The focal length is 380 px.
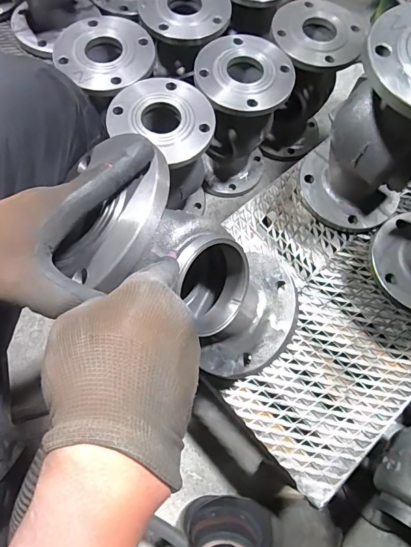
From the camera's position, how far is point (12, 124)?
0.320m

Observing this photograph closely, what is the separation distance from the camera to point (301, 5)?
29.30 inches

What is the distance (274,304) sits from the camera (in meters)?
0.489

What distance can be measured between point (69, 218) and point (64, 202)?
0.45 inches

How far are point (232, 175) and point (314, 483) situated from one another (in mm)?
640

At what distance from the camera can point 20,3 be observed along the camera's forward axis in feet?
2.430

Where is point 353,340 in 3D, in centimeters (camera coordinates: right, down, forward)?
(23.1, 10.4, 59.8)

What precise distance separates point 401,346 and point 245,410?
267 mm

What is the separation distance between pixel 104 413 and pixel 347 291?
1.739ft

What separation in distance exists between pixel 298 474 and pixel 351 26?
782 mm

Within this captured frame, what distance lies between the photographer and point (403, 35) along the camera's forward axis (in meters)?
0.429

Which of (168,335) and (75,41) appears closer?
(168,335)

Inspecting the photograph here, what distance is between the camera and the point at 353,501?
67.2 cm

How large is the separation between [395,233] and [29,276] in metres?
0.592

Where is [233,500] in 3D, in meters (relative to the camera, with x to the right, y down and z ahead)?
(0.046, 0.378, 0.641)

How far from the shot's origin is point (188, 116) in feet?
2.063

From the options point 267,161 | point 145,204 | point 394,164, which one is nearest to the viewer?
point 145,204

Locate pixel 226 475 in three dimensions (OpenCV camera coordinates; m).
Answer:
(0.038, 0.373, 0.708)

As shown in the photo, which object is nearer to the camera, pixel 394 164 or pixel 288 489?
pixel 394 164

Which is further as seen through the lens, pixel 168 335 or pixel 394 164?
pixel 394 164

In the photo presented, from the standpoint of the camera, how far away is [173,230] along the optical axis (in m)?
0.362

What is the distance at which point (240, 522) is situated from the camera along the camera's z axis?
1.875ft

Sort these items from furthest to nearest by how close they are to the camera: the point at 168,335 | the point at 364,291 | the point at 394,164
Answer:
the point at 364,291
the point at 394,164
the point at 168,335
